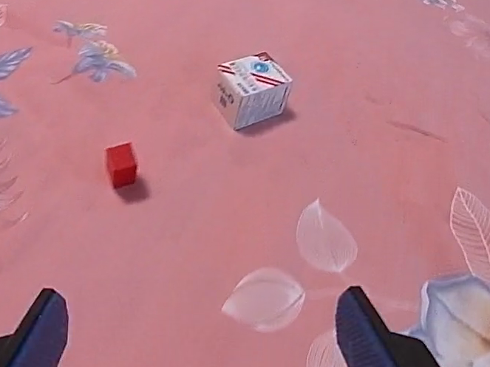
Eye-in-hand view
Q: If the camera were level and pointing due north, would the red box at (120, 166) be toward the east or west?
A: west
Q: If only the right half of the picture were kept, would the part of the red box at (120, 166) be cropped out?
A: yes
